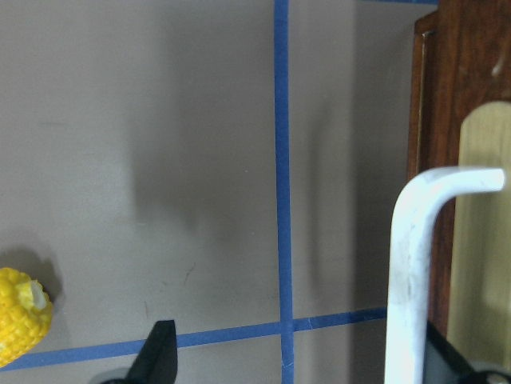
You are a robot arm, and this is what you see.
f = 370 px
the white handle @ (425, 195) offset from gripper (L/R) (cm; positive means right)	+5.1
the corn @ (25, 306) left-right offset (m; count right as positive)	-0.142
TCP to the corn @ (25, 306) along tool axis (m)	0.043
